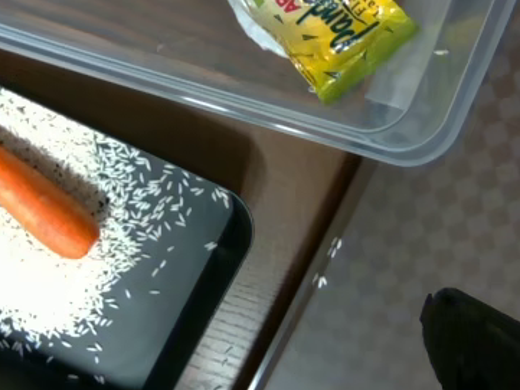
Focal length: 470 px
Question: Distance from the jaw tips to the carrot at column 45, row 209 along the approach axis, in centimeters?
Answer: 14.9 centimeters

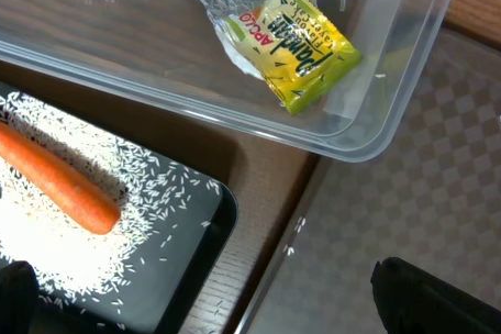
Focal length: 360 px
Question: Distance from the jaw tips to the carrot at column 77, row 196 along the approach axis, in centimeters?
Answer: 15.0 centimeters

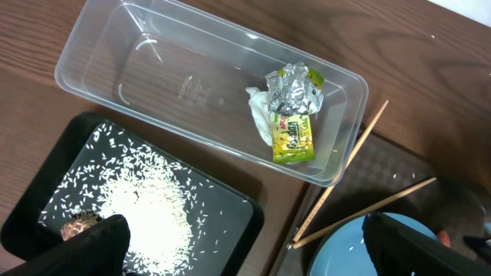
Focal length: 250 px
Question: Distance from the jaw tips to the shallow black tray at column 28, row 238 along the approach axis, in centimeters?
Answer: 15.3 centimeters

